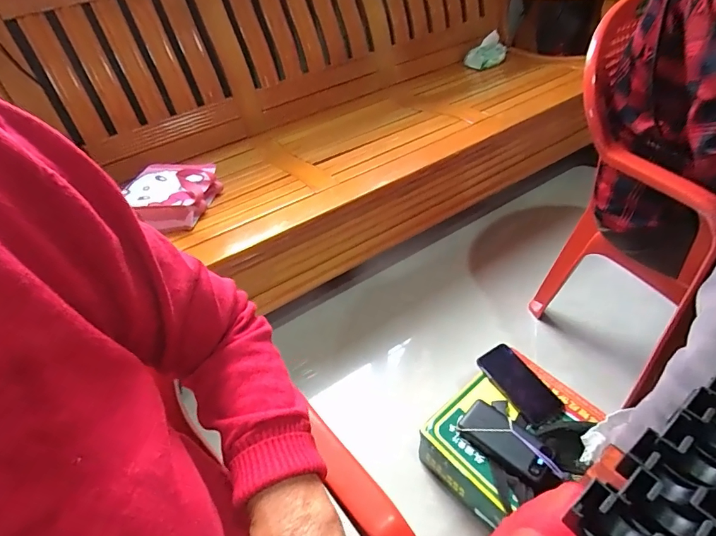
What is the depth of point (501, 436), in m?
0.72
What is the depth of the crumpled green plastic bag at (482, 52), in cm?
159.8
